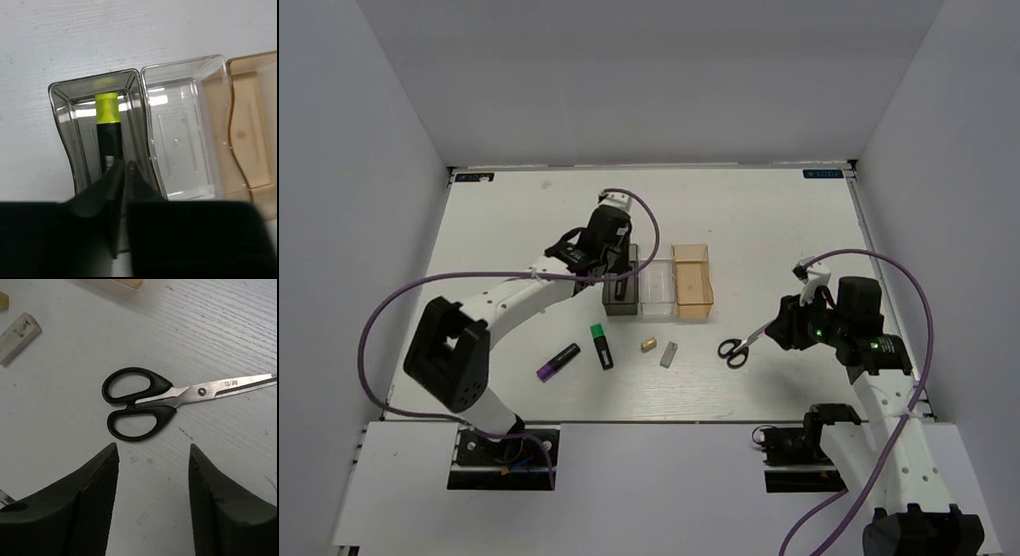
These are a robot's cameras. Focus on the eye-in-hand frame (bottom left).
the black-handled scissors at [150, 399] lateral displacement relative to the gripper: 8 millimeters left
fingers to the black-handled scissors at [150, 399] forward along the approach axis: 101 millimeters
